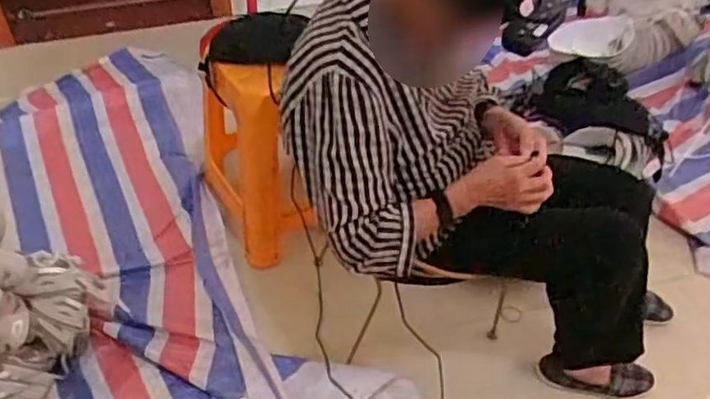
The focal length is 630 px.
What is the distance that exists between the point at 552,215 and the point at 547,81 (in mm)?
856

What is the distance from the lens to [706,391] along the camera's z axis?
4.765 ft

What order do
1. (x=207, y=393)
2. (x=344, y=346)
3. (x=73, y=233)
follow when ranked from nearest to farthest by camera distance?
1. (x=207, y=393)
2. (x=344, y=346)
3. (x=73, y=233)

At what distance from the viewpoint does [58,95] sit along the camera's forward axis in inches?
85.79

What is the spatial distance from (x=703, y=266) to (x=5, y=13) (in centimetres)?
249.9

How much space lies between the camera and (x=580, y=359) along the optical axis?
1.310m

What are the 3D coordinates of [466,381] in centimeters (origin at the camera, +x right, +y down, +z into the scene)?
(24.8, 41.3, 142.4)

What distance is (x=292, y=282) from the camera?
1.635 meters

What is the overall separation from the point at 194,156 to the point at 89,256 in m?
0.463

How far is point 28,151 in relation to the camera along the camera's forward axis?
1.893 meters

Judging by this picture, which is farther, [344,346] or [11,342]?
[344,346]

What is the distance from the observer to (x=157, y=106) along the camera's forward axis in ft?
7.054

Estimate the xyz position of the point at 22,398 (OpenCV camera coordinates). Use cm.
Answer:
(-68.1, 40.7, 120.8)

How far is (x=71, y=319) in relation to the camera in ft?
4.076

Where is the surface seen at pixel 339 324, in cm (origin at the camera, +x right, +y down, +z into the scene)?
(-3.9, 29.7, 147.7)

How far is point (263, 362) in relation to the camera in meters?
1.379

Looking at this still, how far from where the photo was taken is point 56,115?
2008 mm

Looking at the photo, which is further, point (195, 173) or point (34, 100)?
point (34, 100)

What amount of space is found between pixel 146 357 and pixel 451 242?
747 mm

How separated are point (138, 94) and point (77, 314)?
114.2 centimetres

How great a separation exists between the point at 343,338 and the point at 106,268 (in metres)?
0.635

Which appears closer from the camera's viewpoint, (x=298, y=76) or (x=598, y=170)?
(x=298, y=76)

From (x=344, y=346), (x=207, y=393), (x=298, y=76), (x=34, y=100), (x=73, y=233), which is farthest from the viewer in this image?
(x=34, y=100)
